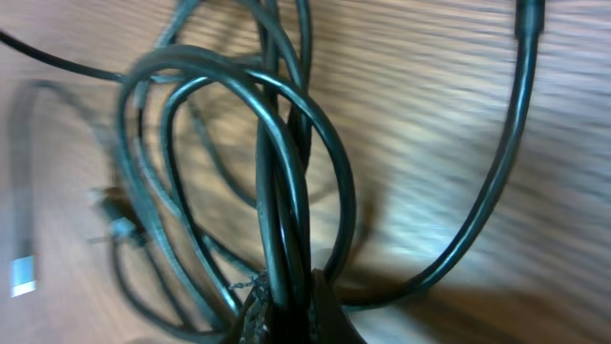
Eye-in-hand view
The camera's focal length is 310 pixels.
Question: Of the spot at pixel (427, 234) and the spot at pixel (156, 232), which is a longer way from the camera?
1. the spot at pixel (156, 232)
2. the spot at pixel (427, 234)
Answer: 1

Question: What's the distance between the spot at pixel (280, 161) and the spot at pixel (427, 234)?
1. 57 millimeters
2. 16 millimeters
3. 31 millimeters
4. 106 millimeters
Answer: 1

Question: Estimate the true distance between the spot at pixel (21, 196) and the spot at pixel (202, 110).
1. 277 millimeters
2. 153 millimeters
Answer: 1

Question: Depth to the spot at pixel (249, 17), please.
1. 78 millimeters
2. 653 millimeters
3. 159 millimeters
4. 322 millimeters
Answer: 3

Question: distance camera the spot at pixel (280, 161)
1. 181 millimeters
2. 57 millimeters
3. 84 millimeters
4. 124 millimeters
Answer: 3

